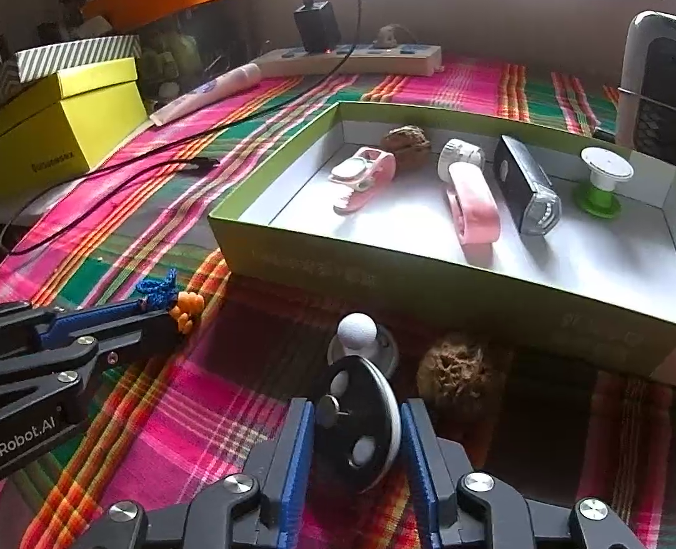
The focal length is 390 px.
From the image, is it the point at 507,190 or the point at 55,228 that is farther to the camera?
the point at 55,228

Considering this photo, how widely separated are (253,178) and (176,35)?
46.0 cm

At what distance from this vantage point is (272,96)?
407 mm

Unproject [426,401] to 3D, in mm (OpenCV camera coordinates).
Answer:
(28, 40, 116)

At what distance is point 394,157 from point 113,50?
0.428 metres

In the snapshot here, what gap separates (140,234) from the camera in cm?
24.1

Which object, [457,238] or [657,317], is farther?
[457,238]

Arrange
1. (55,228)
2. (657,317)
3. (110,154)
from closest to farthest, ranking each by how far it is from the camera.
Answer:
1. (657,317)
2. (55,228)
3. (110,154)

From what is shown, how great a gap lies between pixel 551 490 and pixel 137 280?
0.229m

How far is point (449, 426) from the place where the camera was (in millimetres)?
123

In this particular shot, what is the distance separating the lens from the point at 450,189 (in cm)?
20.5

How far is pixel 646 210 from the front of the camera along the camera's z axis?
18.9cm

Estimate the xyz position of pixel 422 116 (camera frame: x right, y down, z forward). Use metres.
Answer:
(0.055, -0.106, 0.237)

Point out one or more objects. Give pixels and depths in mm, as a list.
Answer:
- tray [418,282]: 138 mm
- black disc [359,426]: 104 mm

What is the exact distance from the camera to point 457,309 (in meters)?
0.139

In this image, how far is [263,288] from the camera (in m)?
0.181

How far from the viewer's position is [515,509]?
0.062 meters

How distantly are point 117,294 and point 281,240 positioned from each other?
119 millimetres
